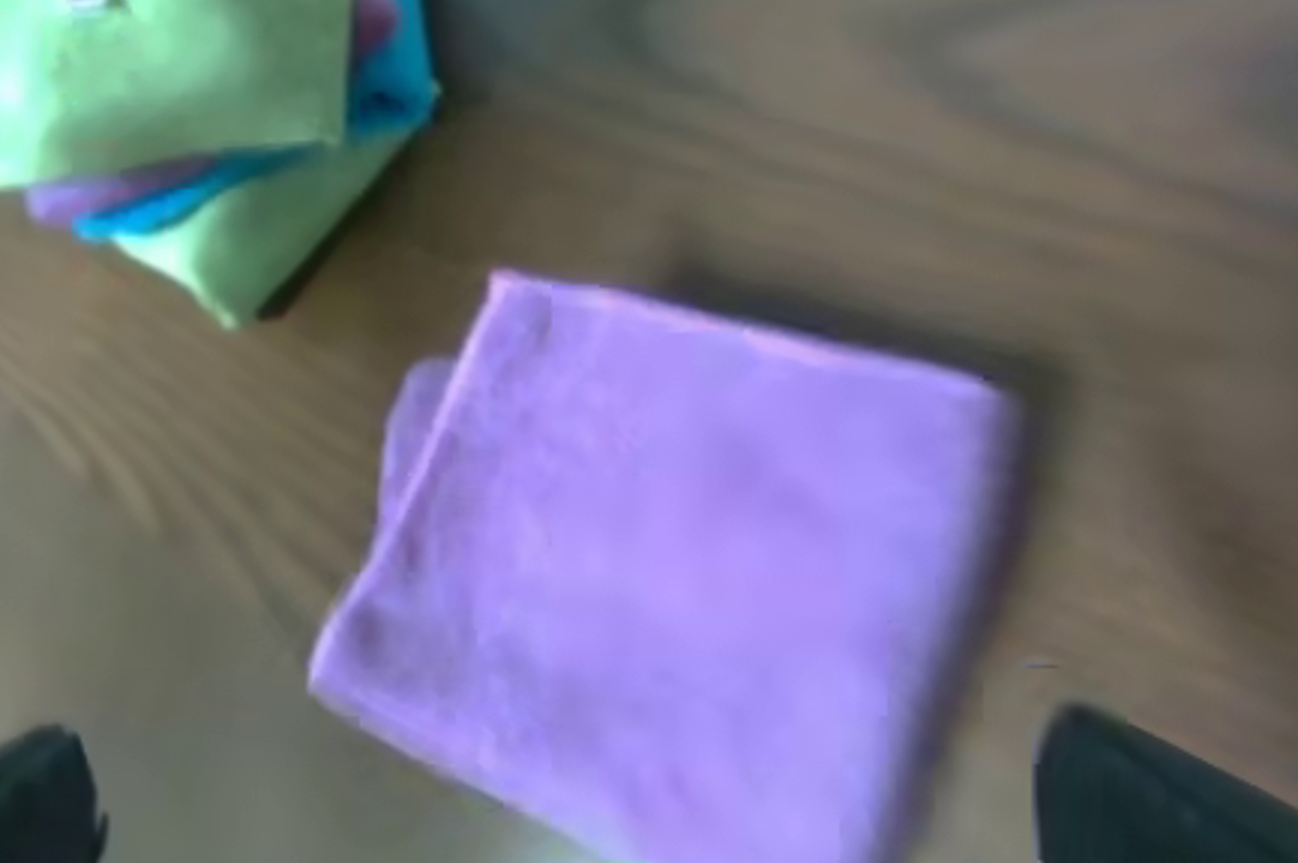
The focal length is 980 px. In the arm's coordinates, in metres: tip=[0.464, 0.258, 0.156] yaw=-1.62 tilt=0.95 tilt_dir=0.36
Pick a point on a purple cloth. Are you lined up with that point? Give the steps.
Purple cloth: pixel (643, 633)
Spot straight below the gripper: (859, 831)
Gap right in the picture ≈ -0.043 m
Gap up in the picture ≈ 0.044 m
Picture right, in the arm's axes = (cos(yaw), sin(yaw)) = (cos(-1.62), sin(-1.62)) = (-0.049, -0.999)
Picture up, in the arm's axes = (-sin(yaw), cos(yaw)) = (0.999, -0.049)
Move = gap right * picture right + gap up * picture up = -0.043 * (-0.049, -0.999) + 0.044 * (0.999, -0.049) = (0.046, 0.041) m
New position = tip + move = (0.464, 0.258) + (0.046, 0.041) = (0.510, 0.299) m
Length of the move = sqrt(0.046^2 + 0.041^2) = 0.062 m
Lined up (within 0.02 m)? 0.062 >= 0.02, so no
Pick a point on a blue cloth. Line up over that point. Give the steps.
Blue cloth: pixel (394, 91)
Spot straight below the gripper: (859, 831)
Gap right in the picture ≈ -0.137 m
Gap up in the picture ≈ 0.256 m
Picture right, in the arm's axes = (cos(yaw), sin(yaw)) = (cos(-1.62), sin(-1.62)) = (-0.049, -0.999)
Picture up, in the arm's axes = (-sin(yaw), cos(yaw)) = (0.999, -0.049)
Move = gap right * picture right + gap up * picture up = -0.137 * (-0.049, -0.999) + 0.256 * (0.999, -0.049) = (0.262, 0.124) m
New position = tip + move = (0.464, 0.258) + (0.262, 0.124) = (0.726, 0.382) m
Length of the move = sqrt(0.262^2 + 0.124^2) = 0.290 m
Already lined up (within 0.02 m)? 0.290 >= 0.02, so no
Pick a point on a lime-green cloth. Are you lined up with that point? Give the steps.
Lime-green cloth: pixel (187, 70)
Spot straight below the gripper: (859, 831)
Gap right in the picture ≈ -0.182 m
Gap up in the picture ≈ 0.240 m
Picture right, in the arm's axes = (cos(yaw), sin(yaw)) = (cos(-1.62), sin(-1.62)) = (-0.049, -0.999)
Picture up, in the arm's axes = (-sin(yaw), cos(yaw)) = (0.999, -0.049)
Move = gap right * picture right + gap up * picture up = -0.182 * (-0.049, -0.999) + 0.240 * (0.999, -0.049) = (0.249, 0.170) m
New position = tip + move = (0.464, 0.258) + (0.249, 0.170) = (0.713, 0.428) m
Length of the move = sqrt(0.249^2 + 0.170^2) = 0.301 m
Lined up (within 0.02 m)? 0.301 >= 0.02, so no
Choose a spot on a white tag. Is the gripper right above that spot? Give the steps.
White tag: pixel (82, 1)
Spot straight below the gripper: (859, 831)
Gap right in the picture ≈ -0.225 m
Gap up in the picture ≈ 0.278 m
Picture right, in the arm's axes = (cos(yaw), sin(yaw)) = (cos(-1.62), sin(-1.62)) = (-0.049, -0.999)
Picture up, in the arm's axes = (-sin(yaw), cos(yaw)) = (0.999, -0.049)
Move = gap right * picture right + gap up * picture up = -0.225 * (-0.049, -0.999) + 0.278 * (0.999, -0.049) = (0.289, 0.211) m
New position = tip + move = (0.464, 0.258) + (0.289, 0.211) = (0.753, 0.469) m
Length of the move = sqrt(0.289^2 + 0.211^2) = 0.358 m
Lined up (within 0.02 m)? 0.358 >= 0.02, so no
